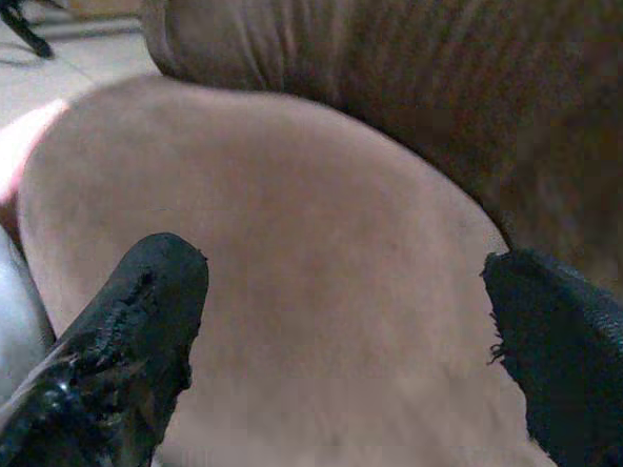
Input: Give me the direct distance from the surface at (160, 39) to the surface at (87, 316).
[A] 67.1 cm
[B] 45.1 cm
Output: [A] 67.1 cm
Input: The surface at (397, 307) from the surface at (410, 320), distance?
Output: 1.6 cm
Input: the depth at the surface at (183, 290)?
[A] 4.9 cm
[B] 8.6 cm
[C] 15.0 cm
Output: [B] 8.6 cm
